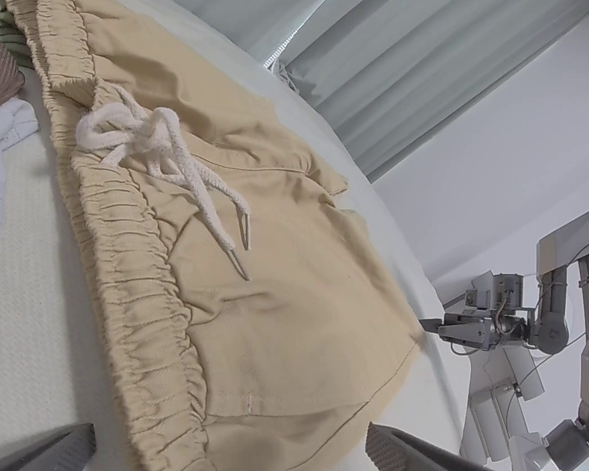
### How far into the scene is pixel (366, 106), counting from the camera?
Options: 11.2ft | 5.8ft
5.8ft

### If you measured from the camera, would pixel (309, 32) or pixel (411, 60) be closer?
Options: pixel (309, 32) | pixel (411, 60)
pixel (309, 32)

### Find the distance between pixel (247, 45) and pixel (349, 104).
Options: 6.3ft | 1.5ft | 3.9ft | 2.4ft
2.4ft

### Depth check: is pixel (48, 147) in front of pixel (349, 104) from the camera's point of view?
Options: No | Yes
Yes

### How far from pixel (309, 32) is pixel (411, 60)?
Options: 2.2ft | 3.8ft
2.2ft

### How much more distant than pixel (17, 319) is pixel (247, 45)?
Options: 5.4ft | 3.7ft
3.7ft

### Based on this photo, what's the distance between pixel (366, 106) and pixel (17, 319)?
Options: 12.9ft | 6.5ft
6.5ft

